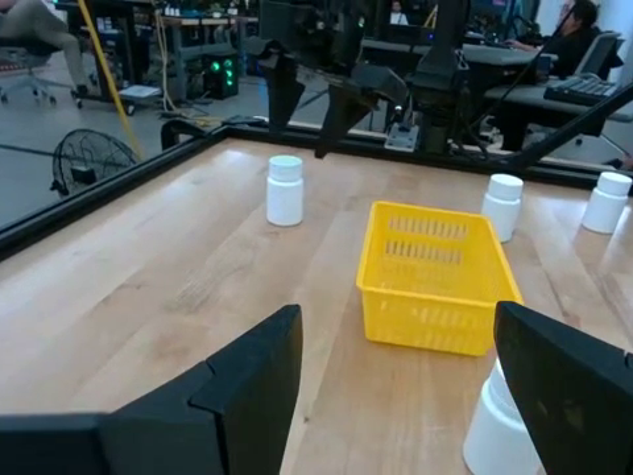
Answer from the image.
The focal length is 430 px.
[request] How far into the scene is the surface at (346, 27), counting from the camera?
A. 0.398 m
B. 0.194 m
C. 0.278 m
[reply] A
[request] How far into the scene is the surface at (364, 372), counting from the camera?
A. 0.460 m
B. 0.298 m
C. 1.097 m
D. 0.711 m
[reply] B
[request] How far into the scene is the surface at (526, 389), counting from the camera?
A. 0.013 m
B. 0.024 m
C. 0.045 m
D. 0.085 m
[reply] D
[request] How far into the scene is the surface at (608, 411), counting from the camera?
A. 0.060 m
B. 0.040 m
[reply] A
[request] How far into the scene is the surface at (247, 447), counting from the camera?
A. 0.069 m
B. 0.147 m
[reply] A
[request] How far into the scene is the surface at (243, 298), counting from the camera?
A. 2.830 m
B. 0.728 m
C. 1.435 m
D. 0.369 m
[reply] D
